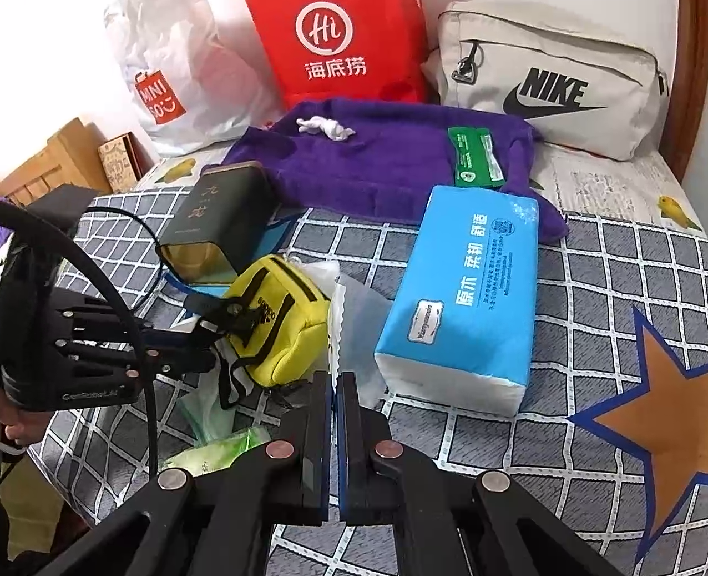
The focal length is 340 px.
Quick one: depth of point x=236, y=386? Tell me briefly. Point x=236, y=386 lies at roughly 22.0 cm from the camera.
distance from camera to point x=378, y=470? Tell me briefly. The camera is separated from point x=378, y=470 by 7.5 cm.
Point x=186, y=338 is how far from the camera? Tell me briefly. Point x=186, y=338 has a depth from the camera of 22.1 cm.
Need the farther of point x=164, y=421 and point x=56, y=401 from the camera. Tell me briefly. Between point x=164, y=421 and point x=56, y=401, the more distant from the lens is point x=164, y=421.
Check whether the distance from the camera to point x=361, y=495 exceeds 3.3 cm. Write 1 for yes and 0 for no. 1
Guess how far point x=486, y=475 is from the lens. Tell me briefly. The camera sees point x=486, y=475 at a depth of 6.7 cm.
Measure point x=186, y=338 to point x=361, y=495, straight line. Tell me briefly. Point x=186, y=338 and point x=361, y=495 sit about 19.5 cm from each other.
